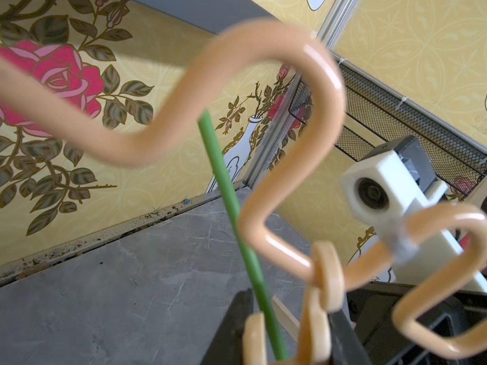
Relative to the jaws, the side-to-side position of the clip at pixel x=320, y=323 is 1.0 cm right.
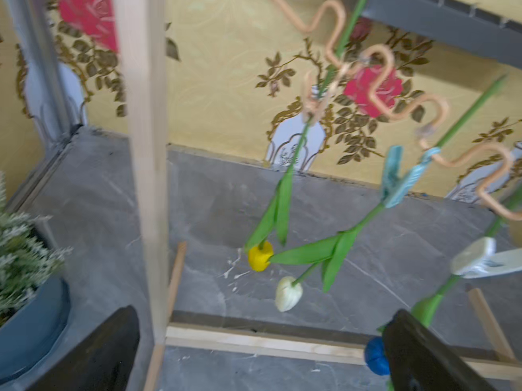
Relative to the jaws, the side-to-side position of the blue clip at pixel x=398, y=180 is 12.7 cm right.
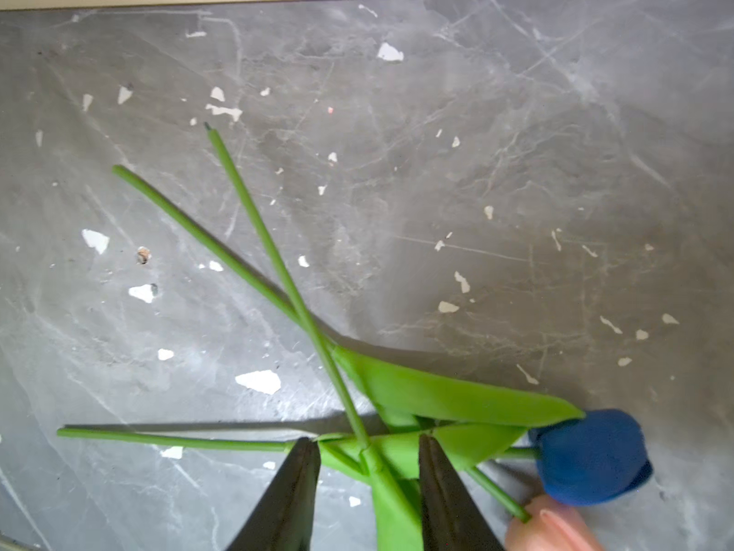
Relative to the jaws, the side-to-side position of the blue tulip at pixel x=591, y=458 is 8.8 cm right.
